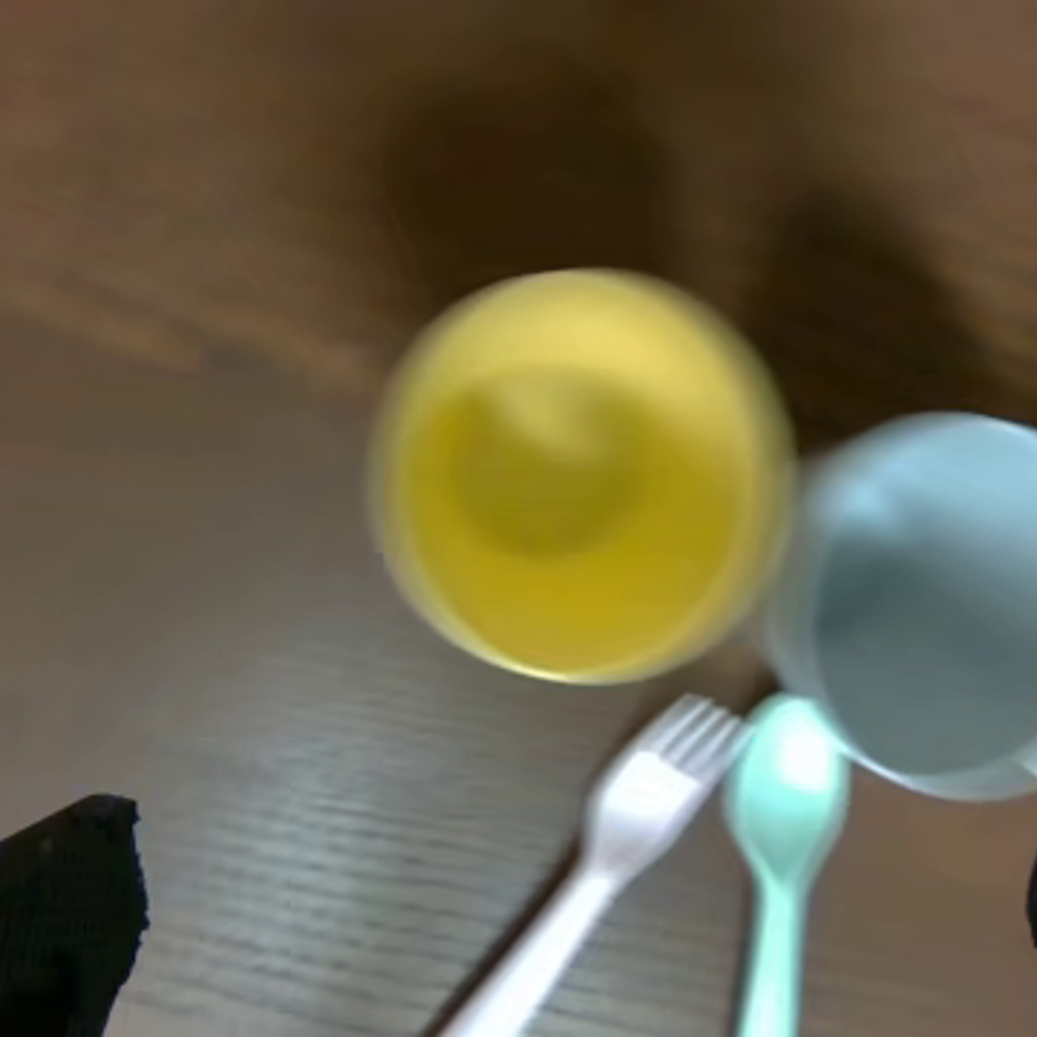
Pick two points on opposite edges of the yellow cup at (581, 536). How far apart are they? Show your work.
True size ≈ 7.6 cm
Edges: (581, 272), (581, 681)
Apparent size = 681 - 272 = 409 px
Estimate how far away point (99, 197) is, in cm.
23.4
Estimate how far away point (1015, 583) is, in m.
0.20
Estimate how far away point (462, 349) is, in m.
0.17
